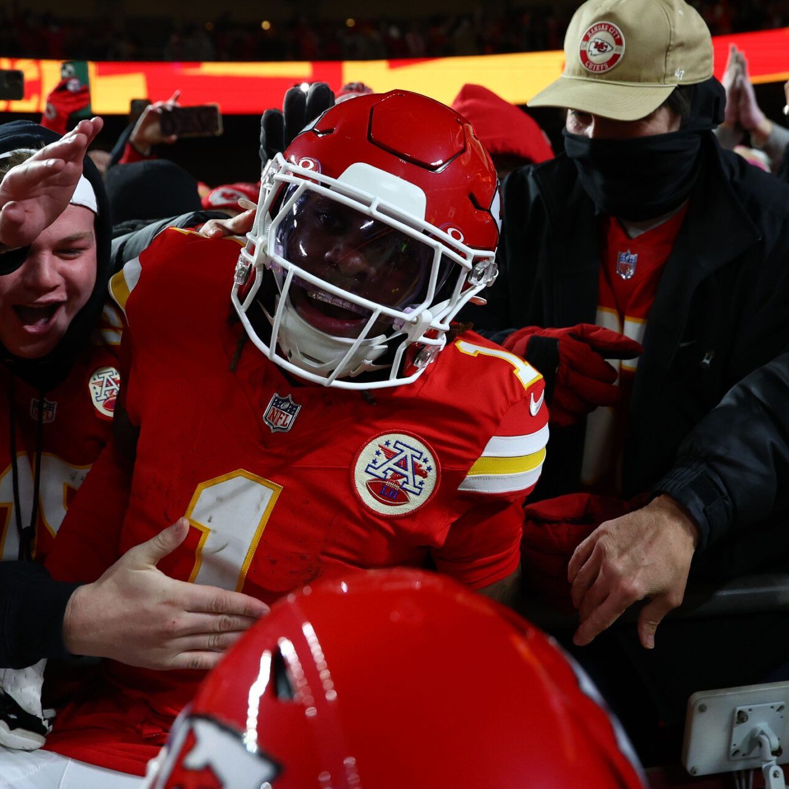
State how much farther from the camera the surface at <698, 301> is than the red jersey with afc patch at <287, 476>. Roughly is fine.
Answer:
0.3 m
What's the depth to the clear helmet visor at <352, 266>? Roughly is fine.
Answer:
1.3 m
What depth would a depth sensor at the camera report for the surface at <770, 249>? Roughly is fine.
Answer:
1.6 m
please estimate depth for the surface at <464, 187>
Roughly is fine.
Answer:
1.3 m
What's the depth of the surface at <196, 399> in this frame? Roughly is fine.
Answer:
1.4 m
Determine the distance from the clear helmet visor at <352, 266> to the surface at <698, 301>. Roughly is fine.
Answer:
0.6 m
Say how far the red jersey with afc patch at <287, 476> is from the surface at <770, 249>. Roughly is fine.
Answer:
0.8 m
